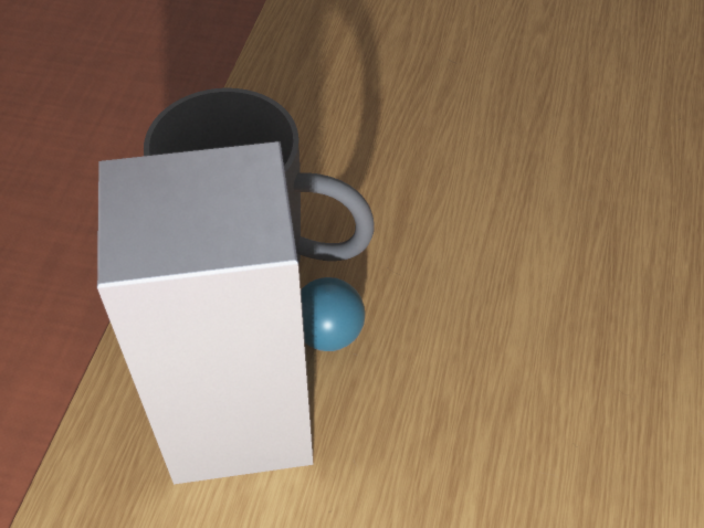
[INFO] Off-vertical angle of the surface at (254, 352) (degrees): 0
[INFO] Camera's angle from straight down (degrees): 36
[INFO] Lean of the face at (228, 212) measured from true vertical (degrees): 90
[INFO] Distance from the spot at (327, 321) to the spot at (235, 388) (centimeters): 10
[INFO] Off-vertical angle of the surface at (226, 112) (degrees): 1
